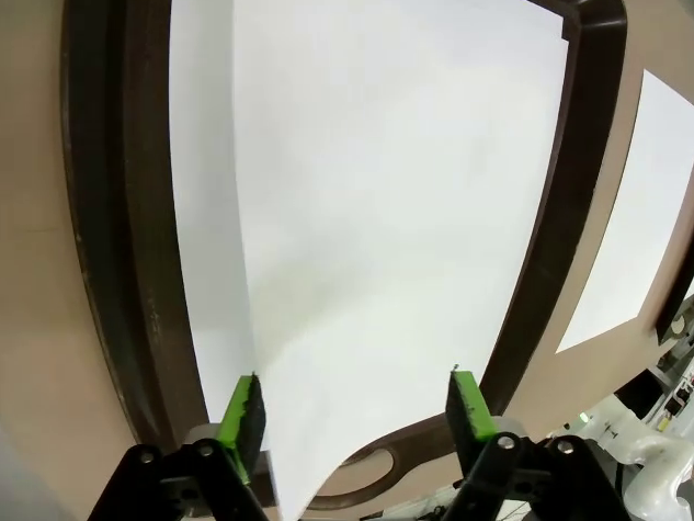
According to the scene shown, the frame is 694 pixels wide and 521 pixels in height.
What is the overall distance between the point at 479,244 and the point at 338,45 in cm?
14.9

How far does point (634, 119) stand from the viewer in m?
0.26

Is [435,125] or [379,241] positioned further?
[379,241]

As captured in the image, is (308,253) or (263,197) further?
(308,253)

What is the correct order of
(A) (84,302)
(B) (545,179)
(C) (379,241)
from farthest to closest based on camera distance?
(B) (545,179), (C) (379,241), (A) (84,302)

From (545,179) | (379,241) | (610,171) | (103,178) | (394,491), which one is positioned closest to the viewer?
(103,178)

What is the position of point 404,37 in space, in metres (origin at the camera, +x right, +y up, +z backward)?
(0.026, 0.102, -0.160)

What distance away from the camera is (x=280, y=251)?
189 mm

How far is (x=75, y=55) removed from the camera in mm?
99

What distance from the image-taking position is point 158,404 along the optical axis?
0.20 m

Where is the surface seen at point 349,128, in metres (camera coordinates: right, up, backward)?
(0.001, 0.060, -0.173)

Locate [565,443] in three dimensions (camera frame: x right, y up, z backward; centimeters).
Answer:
(5.8, -4.9, -8.6)

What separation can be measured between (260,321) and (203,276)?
4.1cm

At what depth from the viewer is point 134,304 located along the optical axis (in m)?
0.17

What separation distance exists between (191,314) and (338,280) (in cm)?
7.9

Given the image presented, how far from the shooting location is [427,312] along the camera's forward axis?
250 millimetres

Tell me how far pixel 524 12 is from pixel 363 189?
5.46 inches

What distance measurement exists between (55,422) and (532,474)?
25.3 centimetres

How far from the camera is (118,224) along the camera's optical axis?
0.489 ft

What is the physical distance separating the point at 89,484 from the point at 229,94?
28.1 centimetres

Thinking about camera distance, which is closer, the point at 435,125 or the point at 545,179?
the point at 435,125

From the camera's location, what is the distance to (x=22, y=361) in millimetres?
158

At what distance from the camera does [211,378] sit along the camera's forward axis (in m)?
0.21
